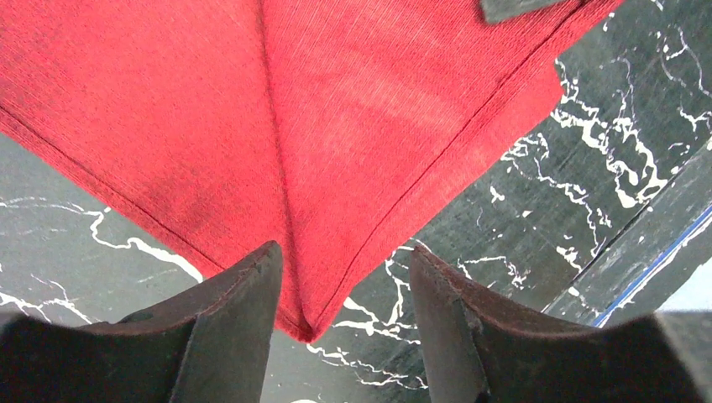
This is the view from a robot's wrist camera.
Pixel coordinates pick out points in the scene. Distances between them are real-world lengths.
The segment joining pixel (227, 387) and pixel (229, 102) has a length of 15.1 cm.
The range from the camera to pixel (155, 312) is 7.7 cm.
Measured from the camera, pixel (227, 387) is 8.2 cm away.
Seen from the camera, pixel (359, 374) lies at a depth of 29.9 cm.
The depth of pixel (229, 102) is 19.2 cm.
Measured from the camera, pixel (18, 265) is 19.8 cm away.
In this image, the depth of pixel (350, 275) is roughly 23.9 cm.
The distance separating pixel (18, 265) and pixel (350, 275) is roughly 18.9 cm.
